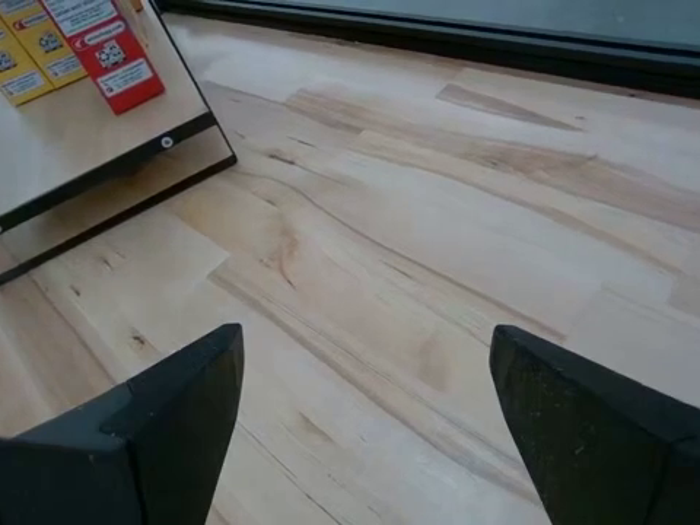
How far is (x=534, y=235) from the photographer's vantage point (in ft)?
0.828

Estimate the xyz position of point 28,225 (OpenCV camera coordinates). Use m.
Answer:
(-0.261, -0.030, 0.371)

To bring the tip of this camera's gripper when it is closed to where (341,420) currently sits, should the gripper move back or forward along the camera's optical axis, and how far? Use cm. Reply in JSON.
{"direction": "forward", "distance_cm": 10.4}

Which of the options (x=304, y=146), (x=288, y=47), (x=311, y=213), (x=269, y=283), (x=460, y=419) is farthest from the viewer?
(x=288, y=47)

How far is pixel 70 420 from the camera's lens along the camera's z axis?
0.061 metres

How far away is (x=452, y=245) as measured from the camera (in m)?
0.261

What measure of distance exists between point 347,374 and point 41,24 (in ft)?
1.294

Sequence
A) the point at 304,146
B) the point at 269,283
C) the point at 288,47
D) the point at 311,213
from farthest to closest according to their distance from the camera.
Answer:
the point at 288,47
the point at 304,146
the point at 311,213
the point at 269,283

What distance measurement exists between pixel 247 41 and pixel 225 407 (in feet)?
1.646

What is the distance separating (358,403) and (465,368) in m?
0.051

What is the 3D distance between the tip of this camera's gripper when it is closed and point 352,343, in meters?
0.130

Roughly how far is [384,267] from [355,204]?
56mm

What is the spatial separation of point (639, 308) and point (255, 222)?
0.220 metres

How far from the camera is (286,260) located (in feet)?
0.938

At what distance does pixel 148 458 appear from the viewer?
0.200 ft

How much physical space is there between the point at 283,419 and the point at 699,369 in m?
0.174

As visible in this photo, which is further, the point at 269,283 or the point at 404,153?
the point at 404,153

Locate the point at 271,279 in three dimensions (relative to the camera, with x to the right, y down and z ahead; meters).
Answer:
(-0.046, 0.010, 0.278)

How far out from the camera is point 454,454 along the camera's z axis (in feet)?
0.634

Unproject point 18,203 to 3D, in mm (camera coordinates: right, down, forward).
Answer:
(-230, -41, 317)

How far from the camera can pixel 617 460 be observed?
0.068 meters

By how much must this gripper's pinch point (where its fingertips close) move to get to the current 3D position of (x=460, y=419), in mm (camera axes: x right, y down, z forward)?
(41, 47, 92)

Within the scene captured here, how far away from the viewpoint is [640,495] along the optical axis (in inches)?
2.51

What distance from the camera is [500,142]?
305 millimetres

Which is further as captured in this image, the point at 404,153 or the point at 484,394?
the point at 404,153

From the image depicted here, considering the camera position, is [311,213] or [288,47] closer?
[311,213]

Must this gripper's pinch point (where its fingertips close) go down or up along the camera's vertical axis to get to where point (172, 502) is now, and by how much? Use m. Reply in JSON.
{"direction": "down", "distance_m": 0.017}
